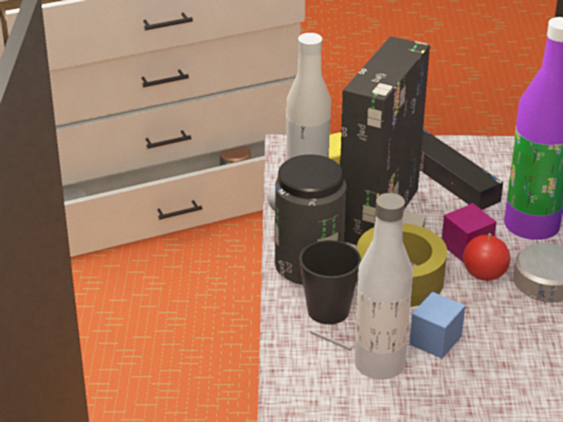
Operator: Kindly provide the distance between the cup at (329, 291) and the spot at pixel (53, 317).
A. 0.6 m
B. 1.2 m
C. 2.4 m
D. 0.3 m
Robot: A
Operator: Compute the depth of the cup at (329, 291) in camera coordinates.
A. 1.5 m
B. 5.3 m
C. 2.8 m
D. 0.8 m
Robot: A
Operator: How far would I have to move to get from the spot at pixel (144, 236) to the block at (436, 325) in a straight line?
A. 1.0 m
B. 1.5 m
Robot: B
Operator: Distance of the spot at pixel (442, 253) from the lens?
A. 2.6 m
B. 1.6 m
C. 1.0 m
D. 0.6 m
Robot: B
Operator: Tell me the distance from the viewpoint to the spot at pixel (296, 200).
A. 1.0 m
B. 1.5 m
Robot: B
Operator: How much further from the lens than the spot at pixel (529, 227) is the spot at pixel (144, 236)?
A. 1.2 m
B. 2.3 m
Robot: A
